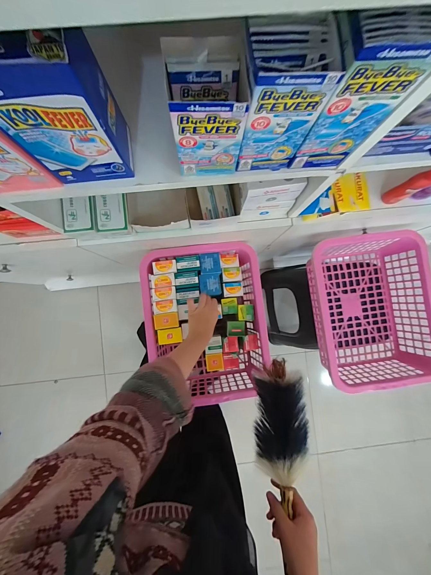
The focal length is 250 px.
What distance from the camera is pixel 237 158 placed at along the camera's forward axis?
30.9 centimetres

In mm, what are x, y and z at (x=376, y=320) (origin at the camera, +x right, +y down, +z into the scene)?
(514, 105, 788)

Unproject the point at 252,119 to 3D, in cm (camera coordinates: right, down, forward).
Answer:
(3.7, -16.9, 24.8)

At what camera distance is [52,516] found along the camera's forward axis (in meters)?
0.156

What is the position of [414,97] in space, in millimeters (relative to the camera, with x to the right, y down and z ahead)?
(186, -178, 231)

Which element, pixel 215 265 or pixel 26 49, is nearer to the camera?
pixel 26 49

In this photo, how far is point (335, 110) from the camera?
24.2 centimetres

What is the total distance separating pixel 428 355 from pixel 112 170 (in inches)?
34.59

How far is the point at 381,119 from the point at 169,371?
410 millimetres

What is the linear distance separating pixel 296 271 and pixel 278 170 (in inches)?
29.42

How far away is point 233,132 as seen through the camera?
257 millimetres

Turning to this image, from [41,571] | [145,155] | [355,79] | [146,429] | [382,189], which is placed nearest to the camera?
[41,571]

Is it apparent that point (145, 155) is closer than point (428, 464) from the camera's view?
Yes

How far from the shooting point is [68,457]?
211 mm

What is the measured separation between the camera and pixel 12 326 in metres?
1.254

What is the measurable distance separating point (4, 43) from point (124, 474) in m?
0.383

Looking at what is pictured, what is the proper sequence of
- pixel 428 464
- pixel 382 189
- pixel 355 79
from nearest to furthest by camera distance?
pixel 355 79, pixel 382 189, pixel 428 464

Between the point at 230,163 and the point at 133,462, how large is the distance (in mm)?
351

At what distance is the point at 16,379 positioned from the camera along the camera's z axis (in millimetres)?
1319

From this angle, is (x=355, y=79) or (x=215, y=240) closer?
(x=355, y=79)

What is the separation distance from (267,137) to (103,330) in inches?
46.39

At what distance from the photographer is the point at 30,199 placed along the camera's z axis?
1.173ft

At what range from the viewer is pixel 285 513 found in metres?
0.412
